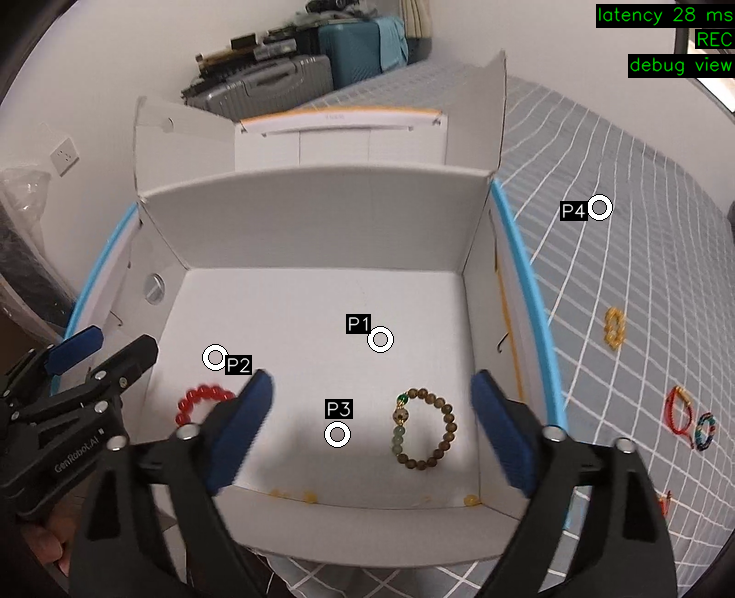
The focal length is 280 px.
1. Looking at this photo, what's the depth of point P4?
Roughly 39.1cm.
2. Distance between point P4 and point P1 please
Somewhere around 49.1cm.
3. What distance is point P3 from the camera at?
Depth: 20.4cm.
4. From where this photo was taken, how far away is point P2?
Depth: 23.9cm.
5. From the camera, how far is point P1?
Roughly 24.8cm.
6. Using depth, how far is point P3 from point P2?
Roughly 14.0cm.
